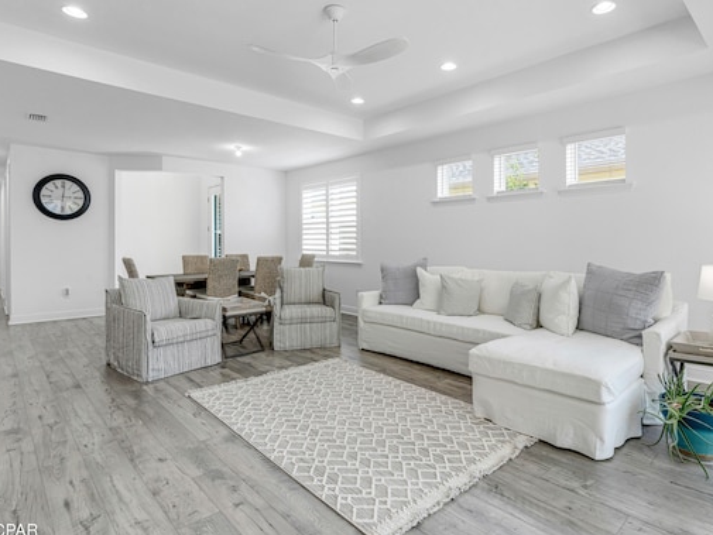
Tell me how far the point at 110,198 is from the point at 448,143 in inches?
215

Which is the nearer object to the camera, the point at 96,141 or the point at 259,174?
the point at 96,141

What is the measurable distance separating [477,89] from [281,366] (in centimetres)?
347

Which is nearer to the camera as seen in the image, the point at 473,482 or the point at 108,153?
the point at 473,482

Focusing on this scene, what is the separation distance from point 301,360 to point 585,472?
285cm

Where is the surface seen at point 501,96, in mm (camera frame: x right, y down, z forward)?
(1472, -1723, 4250)

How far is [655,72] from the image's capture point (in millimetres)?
3358

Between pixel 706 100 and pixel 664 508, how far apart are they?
3280 mm

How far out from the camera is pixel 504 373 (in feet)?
9.19

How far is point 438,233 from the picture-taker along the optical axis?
570 cm

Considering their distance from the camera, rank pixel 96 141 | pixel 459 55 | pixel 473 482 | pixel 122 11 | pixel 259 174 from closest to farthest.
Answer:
pixel 473 482, pixel 122 11, pixel 459 55, pixel 96 141, pixel 259 174

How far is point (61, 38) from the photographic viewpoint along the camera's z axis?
3682 millimetres

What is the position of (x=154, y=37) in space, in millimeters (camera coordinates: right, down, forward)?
(-1617, -1865, 3611)

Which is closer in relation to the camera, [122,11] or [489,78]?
[122,11]

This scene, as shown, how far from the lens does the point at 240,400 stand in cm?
341

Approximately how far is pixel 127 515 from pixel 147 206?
27.9ft

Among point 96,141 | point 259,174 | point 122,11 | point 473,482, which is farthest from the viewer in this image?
point 259,174

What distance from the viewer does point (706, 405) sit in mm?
2312

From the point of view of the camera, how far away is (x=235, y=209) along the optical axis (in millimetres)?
8104

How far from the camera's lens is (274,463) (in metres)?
2.48

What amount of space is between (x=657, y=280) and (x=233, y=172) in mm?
6922

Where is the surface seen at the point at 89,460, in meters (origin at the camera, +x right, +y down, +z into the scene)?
(-1.47, 1.07, 2.58)

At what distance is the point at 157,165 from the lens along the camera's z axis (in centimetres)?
728
